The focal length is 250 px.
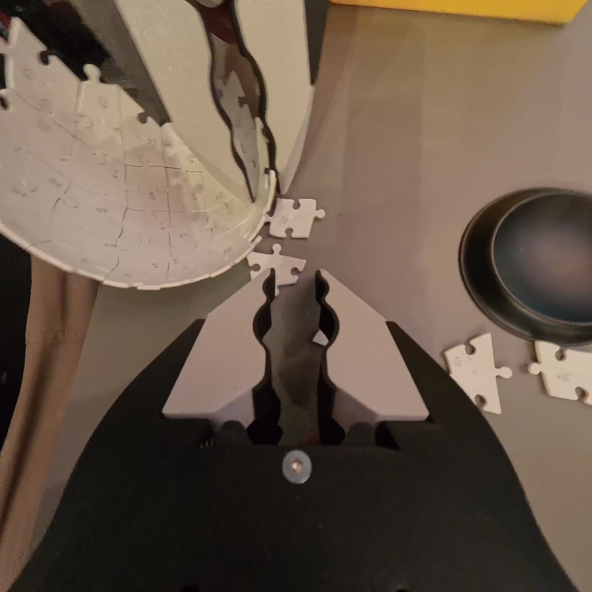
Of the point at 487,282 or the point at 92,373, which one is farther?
the point at 92,373

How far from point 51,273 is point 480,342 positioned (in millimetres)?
304

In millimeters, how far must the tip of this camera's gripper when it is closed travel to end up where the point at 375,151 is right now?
98

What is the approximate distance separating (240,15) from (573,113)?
197mm

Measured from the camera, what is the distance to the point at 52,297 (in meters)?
0.195

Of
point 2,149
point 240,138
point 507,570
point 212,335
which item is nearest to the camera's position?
point 507,570

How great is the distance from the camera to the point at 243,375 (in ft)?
0.240

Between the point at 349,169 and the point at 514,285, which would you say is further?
the point at 349,169

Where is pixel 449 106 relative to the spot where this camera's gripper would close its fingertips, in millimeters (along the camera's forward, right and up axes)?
(11, 100, 110)

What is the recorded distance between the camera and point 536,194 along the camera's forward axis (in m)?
0.133

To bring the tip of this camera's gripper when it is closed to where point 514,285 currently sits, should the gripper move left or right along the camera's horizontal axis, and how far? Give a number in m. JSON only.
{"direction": "right", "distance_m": 0.111}

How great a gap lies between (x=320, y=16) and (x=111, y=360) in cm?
21.3

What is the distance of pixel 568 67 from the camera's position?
0.156m

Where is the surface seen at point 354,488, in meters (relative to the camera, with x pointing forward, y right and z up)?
(0.047, 0.011, -0.036)

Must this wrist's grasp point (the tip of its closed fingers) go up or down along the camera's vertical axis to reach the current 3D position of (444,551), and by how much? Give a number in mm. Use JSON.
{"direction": "down", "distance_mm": 55}

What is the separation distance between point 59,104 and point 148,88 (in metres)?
0.065

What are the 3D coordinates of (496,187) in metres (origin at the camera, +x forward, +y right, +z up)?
(0.149, 0.121, 0.065)

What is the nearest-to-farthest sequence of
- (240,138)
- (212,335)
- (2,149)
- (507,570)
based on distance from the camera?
(507,570) < (212,335) < (2,149) < (240,138)

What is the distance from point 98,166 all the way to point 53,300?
121 millimetres

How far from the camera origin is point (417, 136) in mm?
163

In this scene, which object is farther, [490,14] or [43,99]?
[490,14]

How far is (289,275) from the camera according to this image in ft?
0.519

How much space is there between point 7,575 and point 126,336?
0.582 ft

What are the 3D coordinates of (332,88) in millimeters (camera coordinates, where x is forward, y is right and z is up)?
(179, 27, 149)

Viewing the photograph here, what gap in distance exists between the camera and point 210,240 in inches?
6.35

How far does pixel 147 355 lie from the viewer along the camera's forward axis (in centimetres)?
16.2

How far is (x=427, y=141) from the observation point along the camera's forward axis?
16.1 centimetres
